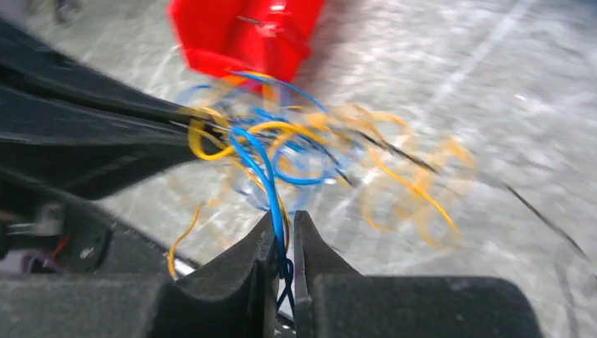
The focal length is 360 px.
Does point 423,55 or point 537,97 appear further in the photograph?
point 423,55

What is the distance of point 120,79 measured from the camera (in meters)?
0.472

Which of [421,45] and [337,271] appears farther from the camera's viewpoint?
[421,45]

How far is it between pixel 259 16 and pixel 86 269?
0.367m

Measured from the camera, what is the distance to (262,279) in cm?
8.7

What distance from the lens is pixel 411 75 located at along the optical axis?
12.58 inches

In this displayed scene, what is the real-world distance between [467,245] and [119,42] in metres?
0.482

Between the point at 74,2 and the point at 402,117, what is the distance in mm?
511

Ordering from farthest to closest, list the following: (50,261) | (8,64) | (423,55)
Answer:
1. (50,261)
2. (423,55)
3. (8,64)

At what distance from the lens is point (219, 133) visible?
18.0cm

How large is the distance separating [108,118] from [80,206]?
1.247 feet

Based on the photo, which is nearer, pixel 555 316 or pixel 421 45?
pixel 555 316

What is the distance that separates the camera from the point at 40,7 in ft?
1.850

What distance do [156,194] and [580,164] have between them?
41.1 cm

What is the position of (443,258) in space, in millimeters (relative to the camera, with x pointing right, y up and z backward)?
(119, -73, -292)

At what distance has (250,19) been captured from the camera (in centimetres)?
39.6

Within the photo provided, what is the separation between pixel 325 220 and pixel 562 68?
0.746 ft

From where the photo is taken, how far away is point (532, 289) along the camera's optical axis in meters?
0.265

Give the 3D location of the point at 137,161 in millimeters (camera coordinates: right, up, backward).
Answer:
(-79, 3, -177)

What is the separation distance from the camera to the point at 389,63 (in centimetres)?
32.9

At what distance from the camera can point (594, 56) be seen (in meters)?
0.267

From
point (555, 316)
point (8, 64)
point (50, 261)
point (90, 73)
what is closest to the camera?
point (8, 64)

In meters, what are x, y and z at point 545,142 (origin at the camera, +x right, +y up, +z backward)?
(0.190, 0.021, -0.273)
